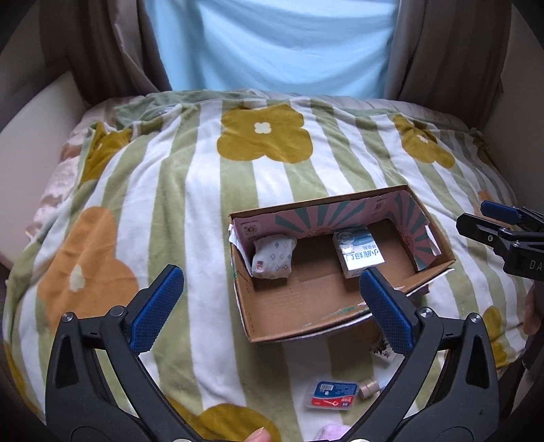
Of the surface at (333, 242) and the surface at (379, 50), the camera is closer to the surface at (333, 242).
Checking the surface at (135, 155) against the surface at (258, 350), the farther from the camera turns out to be the surface at (135, 155).
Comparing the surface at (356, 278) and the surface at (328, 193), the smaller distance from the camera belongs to the surface at (356, 278).
